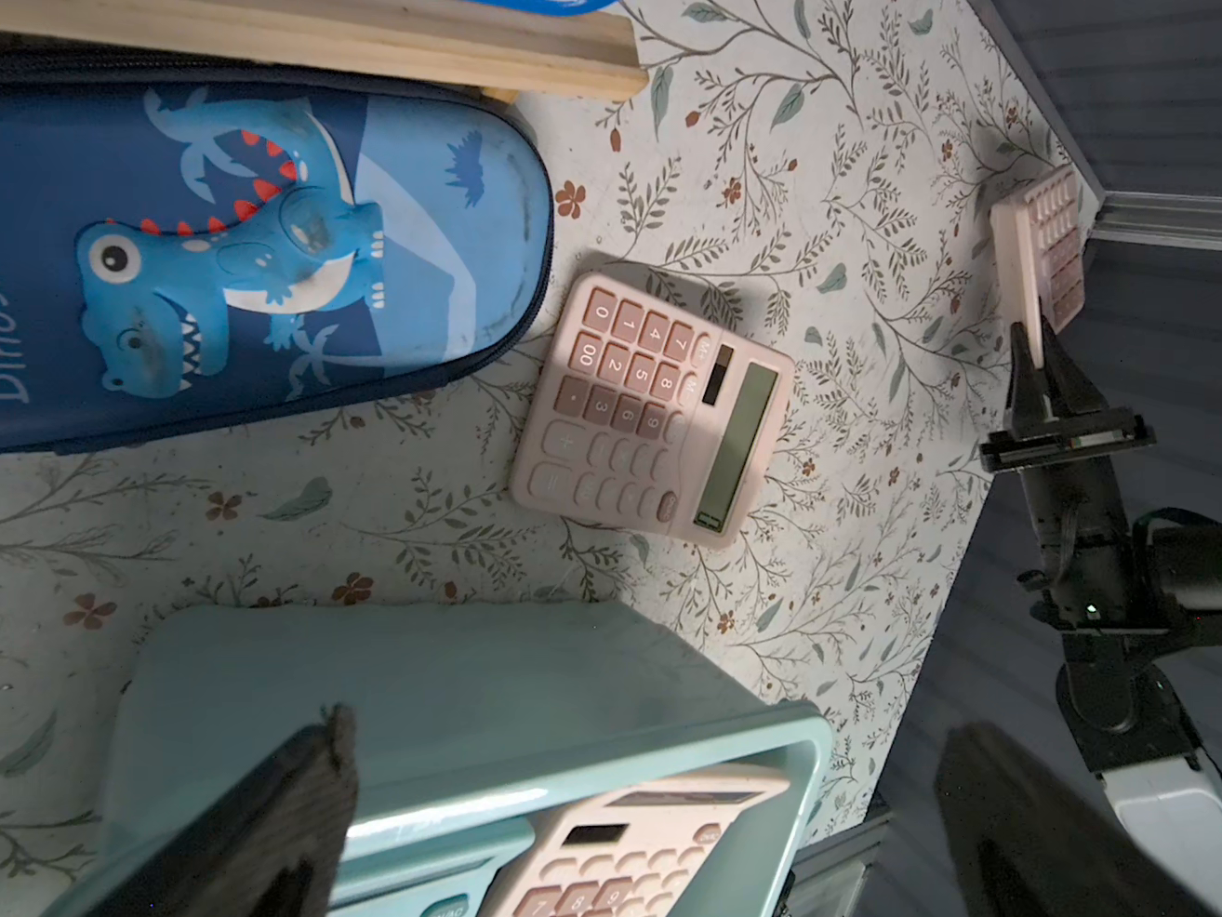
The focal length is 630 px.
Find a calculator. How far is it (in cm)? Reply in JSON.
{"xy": [660, 399], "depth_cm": 34.2}
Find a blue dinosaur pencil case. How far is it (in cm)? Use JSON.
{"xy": [77, 248], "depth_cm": 17.9}
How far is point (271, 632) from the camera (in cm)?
24.4
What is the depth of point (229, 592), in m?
0.259
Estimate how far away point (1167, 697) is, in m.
0.383
